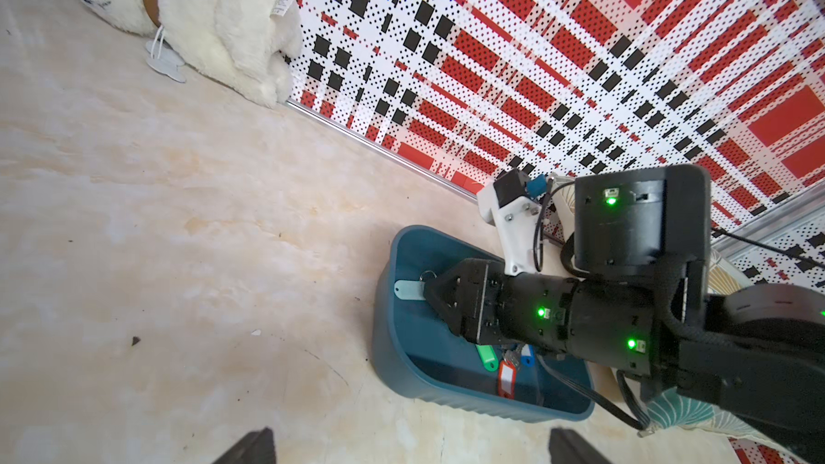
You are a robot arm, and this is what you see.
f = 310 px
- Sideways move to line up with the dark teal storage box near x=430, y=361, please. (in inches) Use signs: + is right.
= +0.9
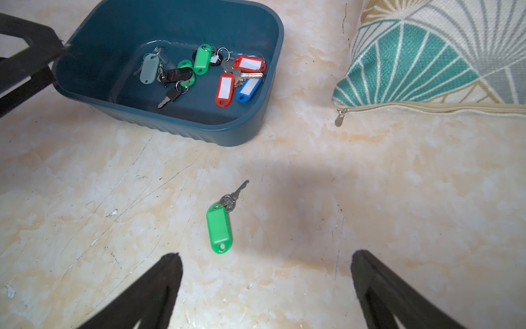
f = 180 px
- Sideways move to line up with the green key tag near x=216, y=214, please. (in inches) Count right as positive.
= -2.2
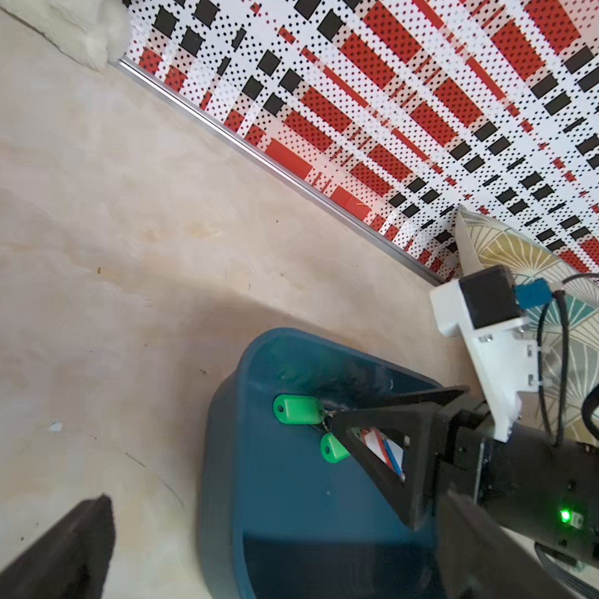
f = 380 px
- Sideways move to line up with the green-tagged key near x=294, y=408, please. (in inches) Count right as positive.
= +0.7
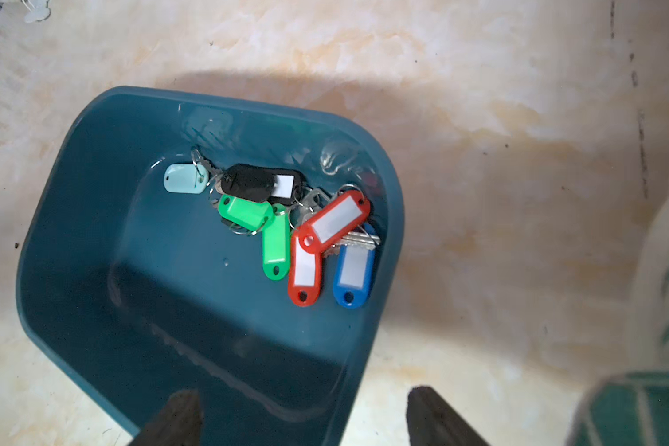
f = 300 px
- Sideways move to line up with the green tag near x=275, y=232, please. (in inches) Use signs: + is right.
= -0.7
